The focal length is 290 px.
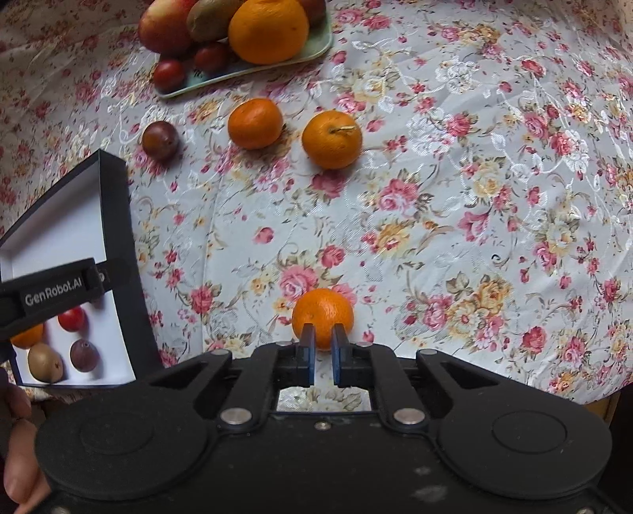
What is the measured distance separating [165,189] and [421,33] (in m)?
0.28

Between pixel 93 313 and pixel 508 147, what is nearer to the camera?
pixel 508 147

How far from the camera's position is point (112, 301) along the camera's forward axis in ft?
0.75

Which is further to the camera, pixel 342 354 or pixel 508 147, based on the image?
pixel 508 147

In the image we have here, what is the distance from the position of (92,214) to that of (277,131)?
21.6 cm

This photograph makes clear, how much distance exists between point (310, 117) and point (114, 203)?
0.18m

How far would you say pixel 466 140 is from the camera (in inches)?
7.73

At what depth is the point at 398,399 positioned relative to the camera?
0.06 metres

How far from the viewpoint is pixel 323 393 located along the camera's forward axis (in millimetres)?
198

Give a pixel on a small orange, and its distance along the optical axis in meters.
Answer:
[323,312], 0.168 meters

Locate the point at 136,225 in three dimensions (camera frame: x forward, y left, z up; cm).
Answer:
(23.0, 17.3, 3.1)

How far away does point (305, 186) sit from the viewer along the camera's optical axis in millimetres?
212

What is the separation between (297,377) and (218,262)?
15.3 cm

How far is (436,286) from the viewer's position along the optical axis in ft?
0.65

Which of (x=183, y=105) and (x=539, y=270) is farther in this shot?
(x=183, y=105)

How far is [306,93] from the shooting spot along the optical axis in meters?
0.21

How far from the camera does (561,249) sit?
0.18 metres

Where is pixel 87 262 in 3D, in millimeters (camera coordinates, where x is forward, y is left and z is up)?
(98, 104, -1)
